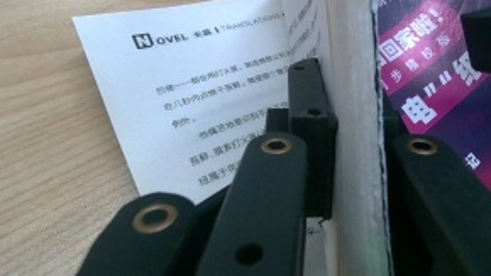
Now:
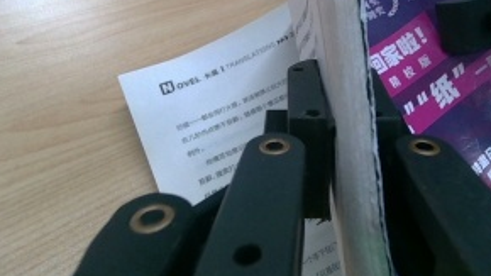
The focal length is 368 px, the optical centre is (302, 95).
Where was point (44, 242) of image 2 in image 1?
[19, 203]
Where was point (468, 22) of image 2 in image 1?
moved
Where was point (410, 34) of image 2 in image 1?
moved
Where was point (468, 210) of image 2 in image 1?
on the gripper
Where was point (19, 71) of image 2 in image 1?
out of view
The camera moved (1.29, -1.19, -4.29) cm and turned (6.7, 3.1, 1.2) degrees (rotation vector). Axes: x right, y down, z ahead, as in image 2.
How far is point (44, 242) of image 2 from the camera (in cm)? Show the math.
In image 1: (19, 203)
Lens distortion: small
Without the rotation = (19, 203) rotated by (-6.7, -3.1, -1.2) degrees = (-25, 265)
Disparity in x = -25 - 44 = -69 px
Pixels from centre = -25 - 302 = -327 px
Depth = (focal length * move right - pixels from centre * move ahead) / disparity = (368 * 1.29 - (-327) * (-4.29)) / (-69) = (474.72 - 1402.83) / (-69) = -928.11 / (-69) = 13.5 cm
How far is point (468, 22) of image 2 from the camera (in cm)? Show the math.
In image 1: it moved, so can't triangulate
Estimated depth ≈ 14.6 cm
